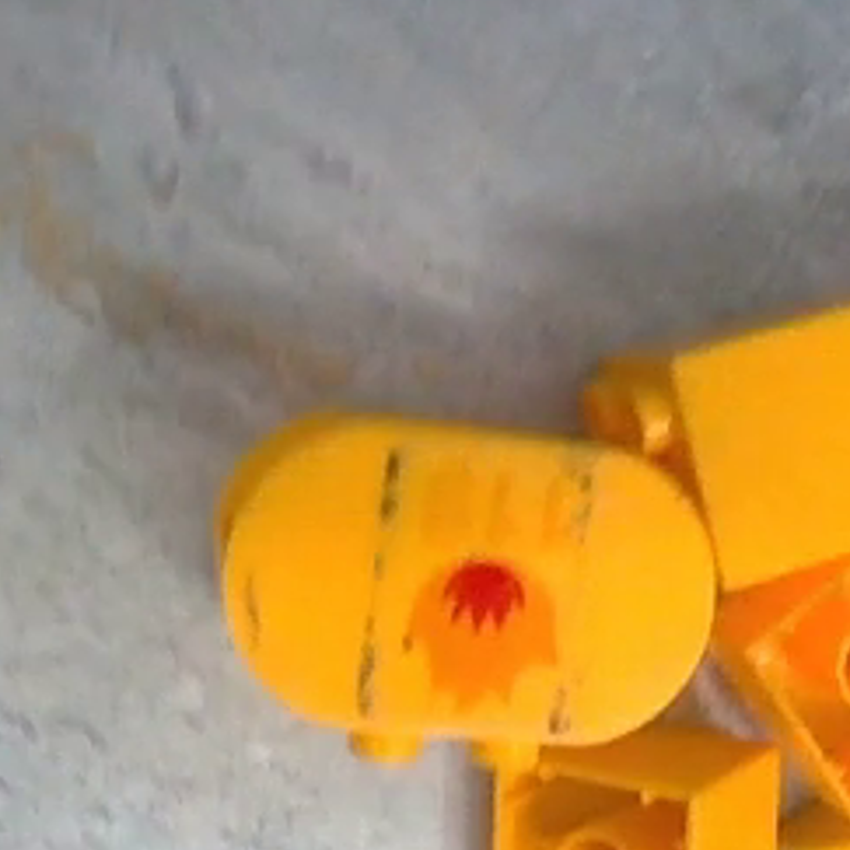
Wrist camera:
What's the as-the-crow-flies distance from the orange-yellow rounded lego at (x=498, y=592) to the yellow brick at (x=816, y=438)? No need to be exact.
0.05 m
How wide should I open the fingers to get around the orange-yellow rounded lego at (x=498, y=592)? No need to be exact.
0.04 m
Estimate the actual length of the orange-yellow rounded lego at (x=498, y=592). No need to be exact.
0.06 m
